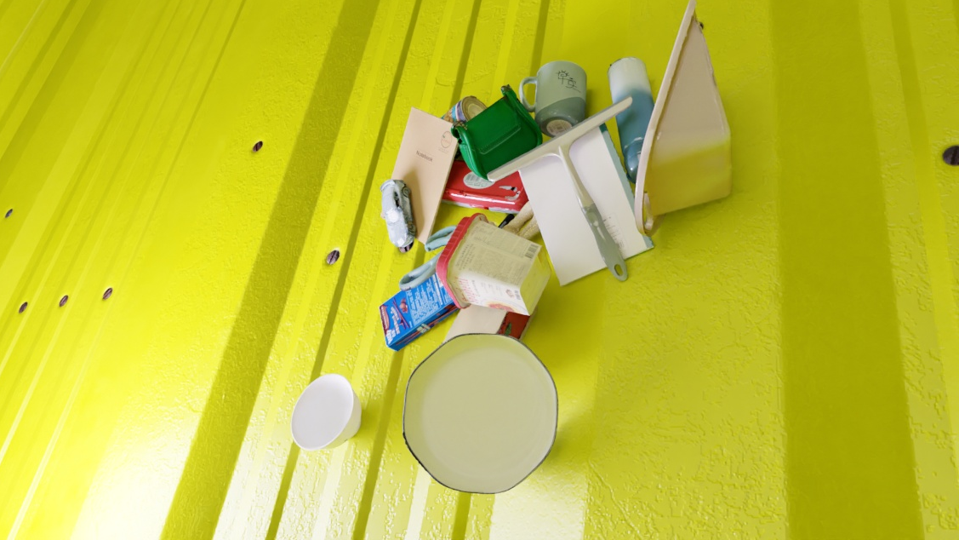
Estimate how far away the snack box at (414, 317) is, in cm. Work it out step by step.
Edge pixels: (385, 342), (450, 296)
Physical size ~ 12.6 cm
Apparent size = sqrt((450 - 385)**2 + (342 - 296)**2) = 80 px
Focal length ~ 780 px
Depth = focal length * physical size / apparent size = 780 * 12.6 / 80 = 122.8 cm
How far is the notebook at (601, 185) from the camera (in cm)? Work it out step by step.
Edge pixels: (580, 137), (628, 259)
Physical size ~ 19.3 cm
Apparent size = sqrt((628 - 580)**2 + (259 - 137)**2) = 131 px
Depth = focal length * physical size / apparent size = 780 * 19.3 / 131 = 114.9 cm
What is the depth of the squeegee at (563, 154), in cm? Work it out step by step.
Edge pixels: (622, 100), (621, 281)
Physical size ~ 25.9 cm
Apparent size = sqrt((622 - 621)**2 + (281 - 100)**2) = 181 px
Depth = focal length * physical size / apparent size = 780 * 25.9 / 181 = 111.6 cm
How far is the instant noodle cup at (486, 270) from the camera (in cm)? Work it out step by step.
Edge pixels: (443, 249), (539, 299)
Physical size ~ 14.9 cm
Apparent size = sqrt((539 - 443)**2 + (299 - 249)**2) = 108 px
Depth = focal length * physical size / apparent size = 780 * 14.9 / 108 = 107.6 cm
